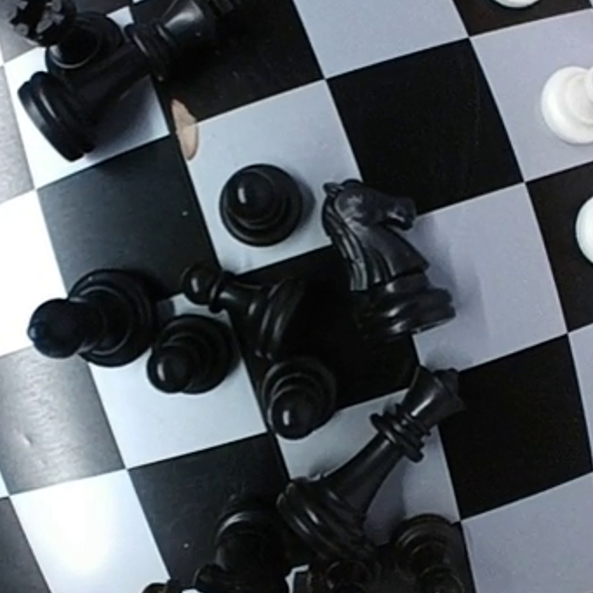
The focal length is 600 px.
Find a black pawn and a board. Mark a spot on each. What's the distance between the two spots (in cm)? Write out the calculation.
Black pawn: at (105, 322), depth ~ 10.5 cm
Board: at (4, 491), depth ~ 12.9 cm
Gap in the image plane ~ 5.1 cm
Depth gap = 12.9 - 10.5 = 2.4 cm
Straight-line distance = sqrt(gap in the image plane**2 + depth gap**2) = sqrt(5.1**2 + 2.4**2) = 5.6 cm
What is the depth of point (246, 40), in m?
0.113
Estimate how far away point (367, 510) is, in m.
0.106
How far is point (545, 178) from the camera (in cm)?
10.6
